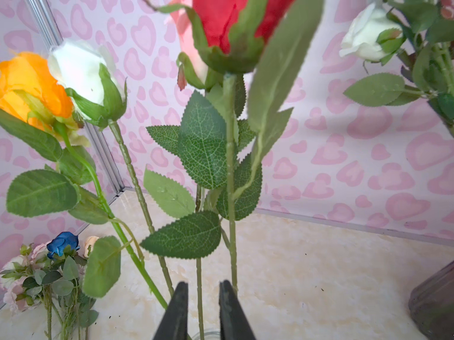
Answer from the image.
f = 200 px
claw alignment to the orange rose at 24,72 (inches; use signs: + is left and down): [5.3, -3.4]
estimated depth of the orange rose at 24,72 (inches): 6.0
